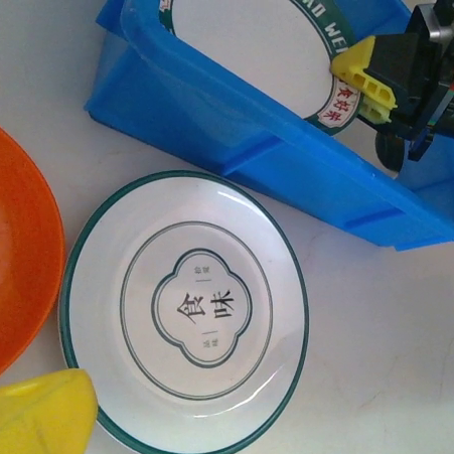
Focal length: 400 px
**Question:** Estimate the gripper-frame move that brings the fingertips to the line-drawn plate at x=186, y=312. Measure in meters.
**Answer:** 0.066 to the left, 0.079 down and 0.138 forward

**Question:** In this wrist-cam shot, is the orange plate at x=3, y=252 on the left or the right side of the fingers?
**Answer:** left

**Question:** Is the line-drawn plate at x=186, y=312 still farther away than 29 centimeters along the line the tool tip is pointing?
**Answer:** no

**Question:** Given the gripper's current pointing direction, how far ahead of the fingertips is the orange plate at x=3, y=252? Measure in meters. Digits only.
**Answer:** 0.096

